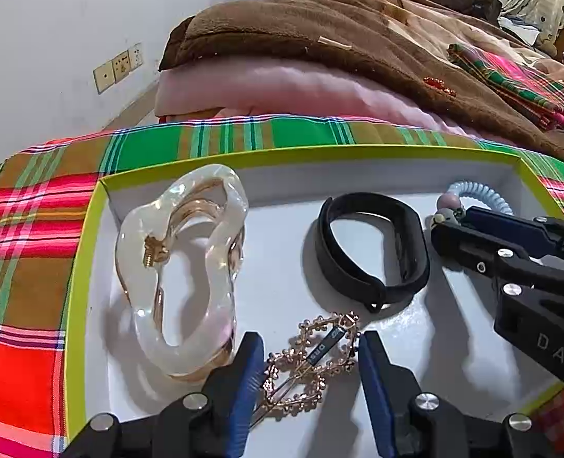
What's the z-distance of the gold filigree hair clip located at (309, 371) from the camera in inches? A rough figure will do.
around 5 in
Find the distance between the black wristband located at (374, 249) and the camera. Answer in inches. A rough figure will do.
around 6 in
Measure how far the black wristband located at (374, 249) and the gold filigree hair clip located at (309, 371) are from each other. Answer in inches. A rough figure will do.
around 3 in
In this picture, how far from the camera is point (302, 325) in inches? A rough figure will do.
around 5 in
